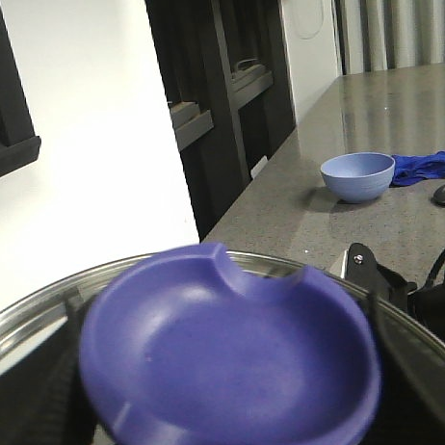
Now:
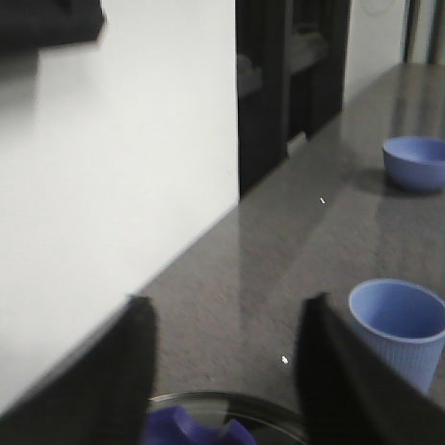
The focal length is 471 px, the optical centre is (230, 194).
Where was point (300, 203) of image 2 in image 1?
[256, 234]
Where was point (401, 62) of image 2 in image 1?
[340, 75]
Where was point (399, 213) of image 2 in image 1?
[344, 226]
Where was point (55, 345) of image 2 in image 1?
hidden
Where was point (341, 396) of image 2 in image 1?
on the gripper
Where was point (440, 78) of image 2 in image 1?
[377, 85]
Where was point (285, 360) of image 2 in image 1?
hidden
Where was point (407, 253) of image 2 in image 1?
hidden
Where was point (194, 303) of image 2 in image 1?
hidden
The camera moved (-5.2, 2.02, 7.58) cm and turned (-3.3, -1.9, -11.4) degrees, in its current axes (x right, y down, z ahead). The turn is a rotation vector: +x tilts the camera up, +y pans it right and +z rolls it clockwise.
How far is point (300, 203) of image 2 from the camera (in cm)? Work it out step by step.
In image 1: (256, 234)
Lens distortion: small
With the camera's turn undone = (256, 234) rotated by (3.3, 1.9, 11.4) degrees = (266, 213)
Disparity in x = 266 - 300 = -34 px
Pixels from centre = 266 - 230 = 36 px
Depth = (focal length * move right - pixels from centre * move ahead) / disparity = (471 * (-5.2) - 36 * 7.58) / (-34) = (-2449.2 - 272.88) / (-34) = -2722.08 / (-34) = 80.1 cm
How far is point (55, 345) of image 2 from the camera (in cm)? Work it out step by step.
In image 1: hidden, so can't triangulate
Estimated depth ~ 48.7 cm
